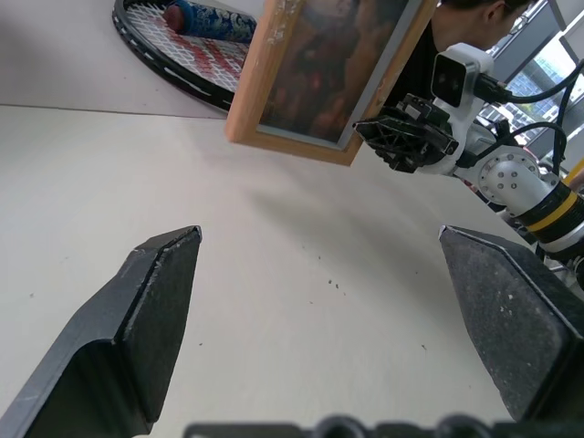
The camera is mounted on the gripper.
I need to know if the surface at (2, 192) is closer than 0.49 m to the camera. Yes
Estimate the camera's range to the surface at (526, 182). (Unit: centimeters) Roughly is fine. 34 cm
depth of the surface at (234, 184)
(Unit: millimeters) 315 mm
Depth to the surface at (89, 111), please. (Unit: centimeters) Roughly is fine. 28 cm
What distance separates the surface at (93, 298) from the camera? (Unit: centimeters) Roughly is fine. 7 cm
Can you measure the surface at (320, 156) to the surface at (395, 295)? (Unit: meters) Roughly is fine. 0.15 m
